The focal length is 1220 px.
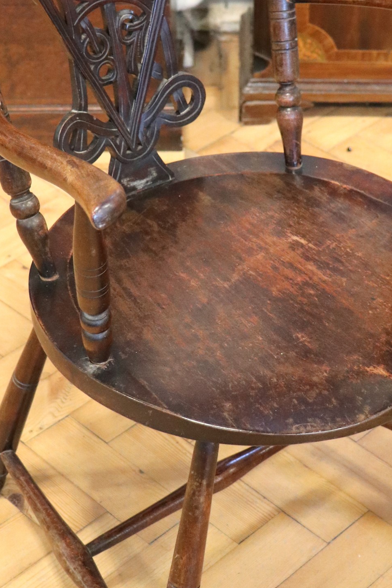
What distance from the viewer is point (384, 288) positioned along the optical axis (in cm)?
154

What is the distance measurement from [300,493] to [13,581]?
1.54 feet

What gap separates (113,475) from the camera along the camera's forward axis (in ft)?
6.59

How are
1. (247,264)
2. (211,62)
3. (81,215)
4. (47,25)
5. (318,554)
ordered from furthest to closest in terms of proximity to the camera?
1. (211,62)
2. (47,25)
3. (318,554)
4. (247,264)
5. (81,215)

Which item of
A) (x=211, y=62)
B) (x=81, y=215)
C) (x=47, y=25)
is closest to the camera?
(x=81, y=215)

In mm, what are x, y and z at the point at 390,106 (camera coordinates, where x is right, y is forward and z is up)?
(455, 2830, 437)

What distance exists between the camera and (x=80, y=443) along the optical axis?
207cm

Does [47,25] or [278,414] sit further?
[47,25]

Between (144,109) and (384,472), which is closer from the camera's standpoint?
(144,109)

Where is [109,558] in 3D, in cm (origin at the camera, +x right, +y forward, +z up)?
(-13, 189, -40)

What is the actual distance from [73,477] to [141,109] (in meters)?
0.66

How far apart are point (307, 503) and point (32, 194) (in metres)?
0.76

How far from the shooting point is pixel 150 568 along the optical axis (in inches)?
73.7

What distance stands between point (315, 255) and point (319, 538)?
53 centimetres

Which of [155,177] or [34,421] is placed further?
[34,421]

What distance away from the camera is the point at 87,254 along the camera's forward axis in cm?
131

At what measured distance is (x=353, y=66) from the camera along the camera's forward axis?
271 cm

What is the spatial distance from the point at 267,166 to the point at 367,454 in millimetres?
554

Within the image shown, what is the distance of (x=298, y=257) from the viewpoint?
160 cm

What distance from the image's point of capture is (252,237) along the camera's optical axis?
1634 millimetres

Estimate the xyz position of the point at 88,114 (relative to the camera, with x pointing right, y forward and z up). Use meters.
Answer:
(-0.14, 1.59, 0.24)

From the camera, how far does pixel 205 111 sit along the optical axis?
2.83 meters

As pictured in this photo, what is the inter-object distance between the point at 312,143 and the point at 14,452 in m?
1.14
